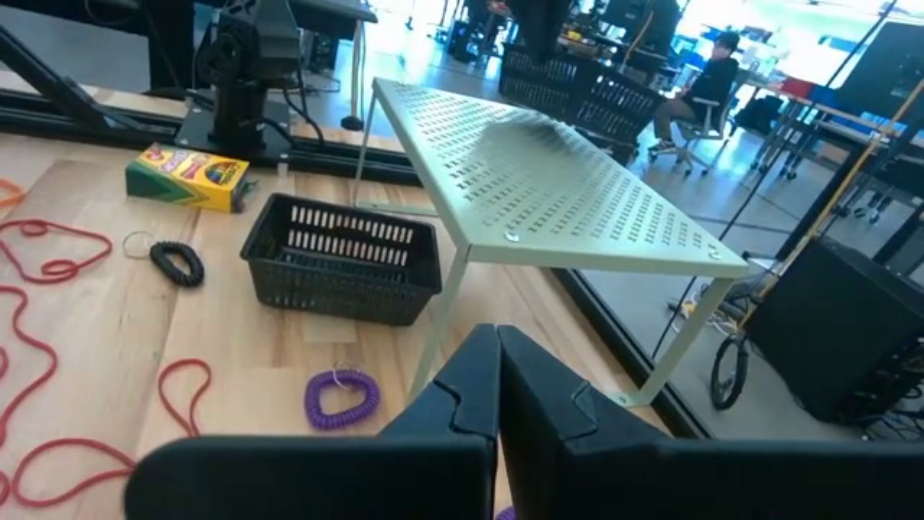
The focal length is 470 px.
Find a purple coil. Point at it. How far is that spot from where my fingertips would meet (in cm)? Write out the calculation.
Where the fingertips would meet: pixel (503, 344), depth: about 10.9 cm
Purple coil: pixel (325, 421), depth: about 30.4 cm
Ahead = object depth - fingertip depth = 30.4 - 10.9 = 19.5 cm
Right of the fingertips: about -9.7 cm
Down from the fingertips: about 8.4 cm
Total distance = sqrt(ahead^2 + right^2 + down^2) = sqrt(19.5^2 + (-9.7)^2 + 8.4^2) = 23.3 cm
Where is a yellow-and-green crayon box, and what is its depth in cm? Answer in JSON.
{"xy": [178, 175], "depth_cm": 45.9}
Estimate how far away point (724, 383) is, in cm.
185.4
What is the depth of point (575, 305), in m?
0.522
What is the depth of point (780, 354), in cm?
210.7
